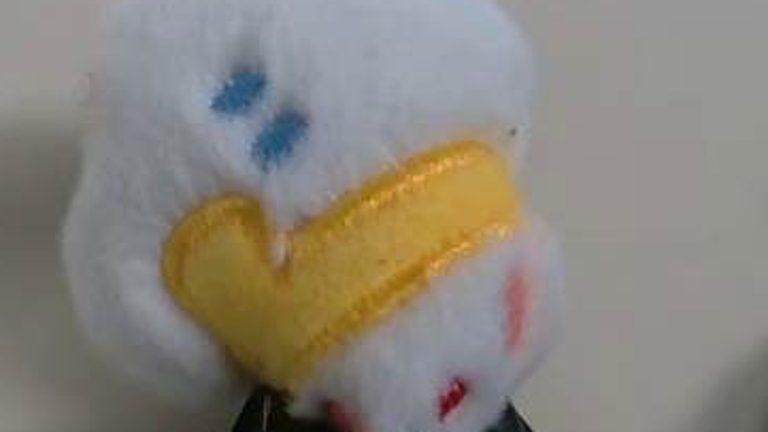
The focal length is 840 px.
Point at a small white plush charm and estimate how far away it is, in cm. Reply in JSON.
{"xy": [301, 220], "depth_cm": 7.1}
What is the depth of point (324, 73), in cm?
7.3
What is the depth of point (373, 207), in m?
0.071
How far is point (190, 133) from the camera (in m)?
0.074
